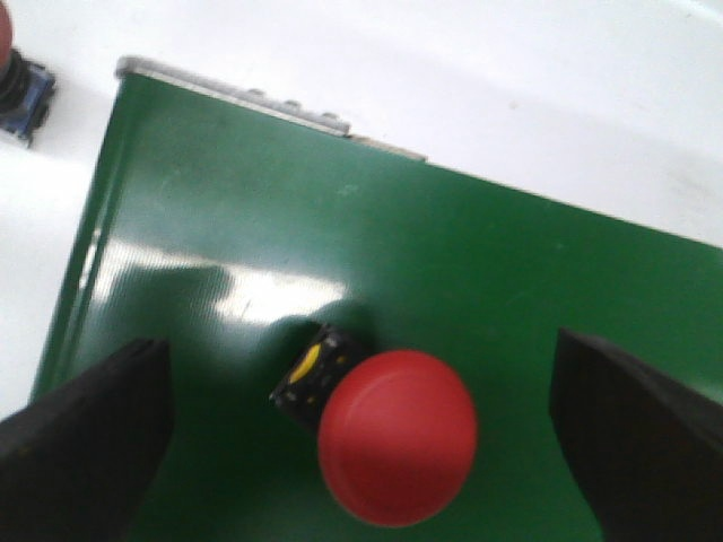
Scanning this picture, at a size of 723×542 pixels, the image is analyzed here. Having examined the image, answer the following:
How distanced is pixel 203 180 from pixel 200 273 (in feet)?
0.105

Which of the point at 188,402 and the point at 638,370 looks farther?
the point at 188,402

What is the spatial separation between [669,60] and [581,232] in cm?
17.9

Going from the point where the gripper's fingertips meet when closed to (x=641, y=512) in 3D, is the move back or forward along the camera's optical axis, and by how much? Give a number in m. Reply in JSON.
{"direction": "back", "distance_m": 0.031}

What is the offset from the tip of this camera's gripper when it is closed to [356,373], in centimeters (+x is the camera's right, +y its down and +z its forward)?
(-0.1, -0.2, 2.0)

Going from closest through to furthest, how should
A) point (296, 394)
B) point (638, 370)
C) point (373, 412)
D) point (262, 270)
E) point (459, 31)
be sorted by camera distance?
point (638, 370)
point (373, 412)
point (296, 394)
point (262, 270)
point (459, 31)

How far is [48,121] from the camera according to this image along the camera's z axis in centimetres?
23.8

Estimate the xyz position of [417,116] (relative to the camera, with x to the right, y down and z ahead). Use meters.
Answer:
(0.028, -0.068, 0.288)

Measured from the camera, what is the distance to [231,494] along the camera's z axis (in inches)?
7.34

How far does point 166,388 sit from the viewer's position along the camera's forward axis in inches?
4.25

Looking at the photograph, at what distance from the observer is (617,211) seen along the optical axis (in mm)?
321

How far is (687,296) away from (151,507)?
0.745 feet

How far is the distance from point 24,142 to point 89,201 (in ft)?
0.222

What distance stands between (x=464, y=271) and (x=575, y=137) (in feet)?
0.483

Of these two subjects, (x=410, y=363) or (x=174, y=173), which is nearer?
(x=410, y=363)

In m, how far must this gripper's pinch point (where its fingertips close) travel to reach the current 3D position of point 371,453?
0.017

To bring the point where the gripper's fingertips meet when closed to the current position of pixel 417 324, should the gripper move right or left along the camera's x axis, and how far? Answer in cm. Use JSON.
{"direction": "right", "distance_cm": 2.1}

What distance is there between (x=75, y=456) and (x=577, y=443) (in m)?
0.085

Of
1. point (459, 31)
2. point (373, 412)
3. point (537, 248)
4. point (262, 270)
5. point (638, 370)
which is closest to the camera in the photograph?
point (638, 370)

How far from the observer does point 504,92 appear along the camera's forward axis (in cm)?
30.5

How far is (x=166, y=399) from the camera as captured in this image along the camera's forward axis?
0.353ft

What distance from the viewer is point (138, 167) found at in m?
0.184

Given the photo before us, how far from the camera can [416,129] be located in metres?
0.288

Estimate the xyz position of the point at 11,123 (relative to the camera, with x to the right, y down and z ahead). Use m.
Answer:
(-0.134, -0.048, 0.214)

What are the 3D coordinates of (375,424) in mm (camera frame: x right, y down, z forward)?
(3, 40, 128)

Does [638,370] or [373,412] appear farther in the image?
[373,412]

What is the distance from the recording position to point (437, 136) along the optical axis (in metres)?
0.291
